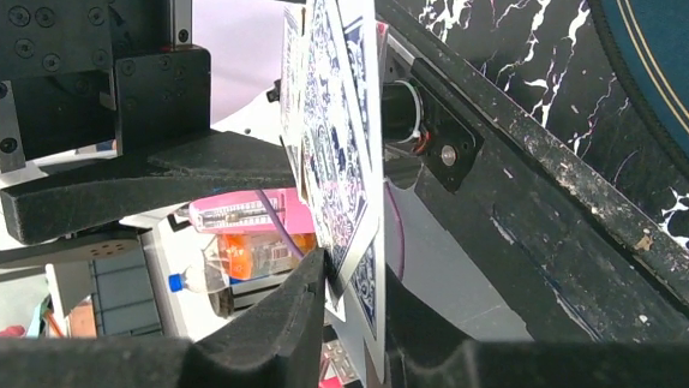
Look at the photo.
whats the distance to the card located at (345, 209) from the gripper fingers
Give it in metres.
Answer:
roughly 0.038 metres
